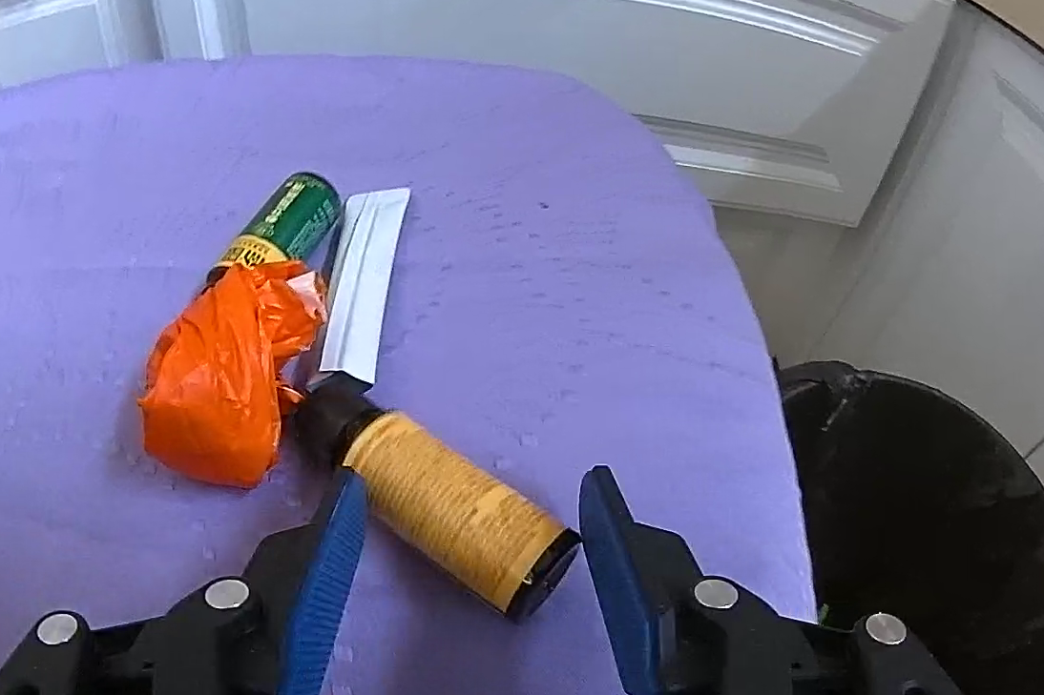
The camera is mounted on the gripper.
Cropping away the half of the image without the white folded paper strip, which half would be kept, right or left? left
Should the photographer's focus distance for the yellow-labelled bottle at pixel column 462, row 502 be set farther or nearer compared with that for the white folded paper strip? nearer
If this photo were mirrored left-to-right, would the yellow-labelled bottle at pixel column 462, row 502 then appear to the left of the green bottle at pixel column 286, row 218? yes
